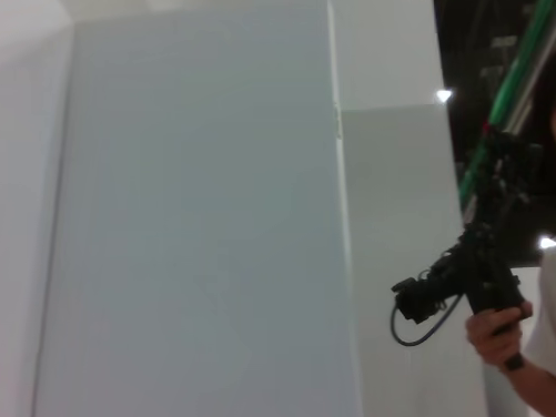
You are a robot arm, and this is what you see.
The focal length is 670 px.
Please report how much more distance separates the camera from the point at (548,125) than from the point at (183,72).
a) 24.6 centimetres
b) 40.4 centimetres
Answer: a
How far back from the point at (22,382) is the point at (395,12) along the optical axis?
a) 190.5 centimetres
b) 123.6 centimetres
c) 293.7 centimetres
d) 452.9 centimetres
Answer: b
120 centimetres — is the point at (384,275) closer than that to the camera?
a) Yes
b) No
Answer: b
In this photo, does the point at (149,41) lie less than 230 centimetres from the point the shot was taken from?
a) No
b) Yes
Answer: b
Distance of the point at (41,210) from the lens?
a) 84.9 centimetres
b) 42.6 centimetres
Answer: a
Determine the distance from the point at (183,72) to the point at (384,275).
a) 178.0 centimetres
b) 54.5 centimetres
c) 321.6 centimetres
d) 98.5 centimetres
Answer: d
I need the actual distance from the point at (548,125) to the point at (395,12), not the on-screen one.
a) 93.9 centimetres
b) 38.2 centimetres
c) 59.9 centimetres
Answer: a
